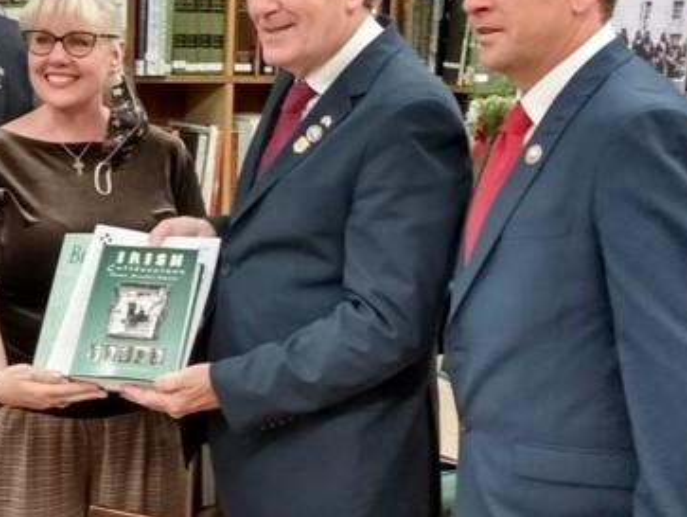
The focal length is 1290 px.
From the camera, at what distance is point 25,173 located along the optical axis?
1.90 m

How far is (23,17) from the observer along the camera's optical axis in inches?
75.7

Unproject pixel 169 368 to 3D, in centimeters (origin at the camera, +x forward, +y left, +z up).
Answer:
(172, 23, -15)

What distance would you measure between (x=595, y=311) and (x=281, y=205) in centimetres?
46

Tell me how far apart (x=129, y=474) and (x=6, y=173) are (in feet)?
1.58

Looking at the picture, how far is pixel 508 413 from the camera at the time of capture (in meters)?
1.45

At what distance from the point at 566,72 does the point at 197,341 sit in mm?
675

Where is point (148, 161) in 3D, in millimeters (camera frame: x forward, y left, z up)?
(1983, 302, 149)

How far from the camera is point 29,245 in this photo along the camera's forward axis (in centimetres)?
188

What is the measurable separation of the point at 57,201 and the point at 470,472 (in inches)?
29.6

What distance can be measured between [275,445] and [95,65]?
0.64 m

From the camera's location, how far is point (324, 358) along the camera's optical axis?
1600 millimetres

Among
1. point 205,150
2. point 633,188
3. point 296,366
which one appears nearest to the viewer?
point 633,188

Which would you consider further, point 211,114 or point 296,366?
point 211,114

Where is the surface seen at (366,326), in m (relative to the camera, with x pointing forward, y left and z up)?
(1.60, -0.03, -0.08)

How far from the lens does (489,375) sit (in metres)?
1.46

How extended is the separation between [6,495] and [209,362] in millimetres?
362

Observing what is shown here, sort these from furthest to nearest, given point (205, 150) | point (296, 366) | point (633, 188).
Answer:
point (205, 150) → point (296, 366) → point (633, 188)

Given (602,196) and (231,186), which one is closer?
(602,196)

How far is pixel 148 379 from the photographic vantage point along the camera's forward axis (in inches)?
67.6

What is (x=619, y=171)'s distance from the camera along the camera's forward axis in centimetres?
135

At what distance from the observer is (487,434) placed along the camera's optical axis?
4.86ft
